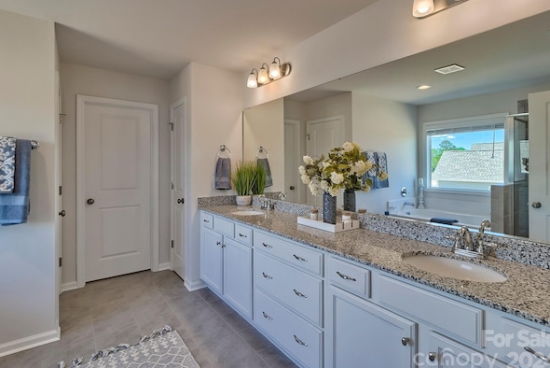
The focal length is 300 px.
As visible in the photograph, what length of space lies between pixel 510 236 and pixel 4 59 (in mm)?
3214

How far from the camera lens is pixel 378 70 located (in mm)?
1948

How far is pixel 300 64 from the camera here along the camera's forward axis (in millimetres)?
2582

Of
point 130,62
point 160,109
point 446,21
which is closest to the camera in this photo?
point 446,21

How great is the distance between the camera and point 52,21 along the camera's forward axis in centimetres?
221

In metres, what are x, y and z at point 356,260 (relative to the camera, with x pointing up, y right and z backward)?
(-0.35, 0.38, -1.38)

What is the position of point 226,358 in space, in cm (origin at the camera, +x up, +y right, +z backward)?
(-117, -32, -200)

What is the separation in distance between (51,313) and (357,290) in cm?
227

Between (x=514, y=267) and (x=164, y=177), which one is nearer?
(x=514, y=267)

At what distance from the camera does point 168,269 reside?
12.2ft

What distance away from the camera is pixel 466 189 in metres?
1.62

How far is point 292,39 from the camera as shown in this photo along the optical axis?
2.51 metres

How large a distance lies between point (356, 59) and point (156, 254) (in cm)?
308

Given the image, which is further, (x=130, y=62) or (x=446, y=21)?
(x=130, y=62)

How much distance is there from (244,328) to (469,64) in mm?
2327

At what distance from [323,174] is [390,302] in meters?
0.95

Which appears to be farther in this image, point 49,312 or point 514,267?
point 49,312

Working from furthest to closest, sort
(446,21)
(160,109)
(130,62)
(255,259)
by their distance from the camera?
(160,109) → (130,62) → (255,259) → (446,21)

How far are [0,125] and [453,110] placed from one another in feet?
9.51

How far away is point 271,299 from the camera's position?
2.03 meters

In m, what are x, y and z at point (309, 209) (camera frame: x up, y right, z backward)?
(-0.22, 0.30, -2.52)

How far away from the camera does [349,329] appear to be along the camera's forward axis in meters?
1.44

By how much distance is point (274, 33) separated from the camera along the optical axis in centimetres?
240
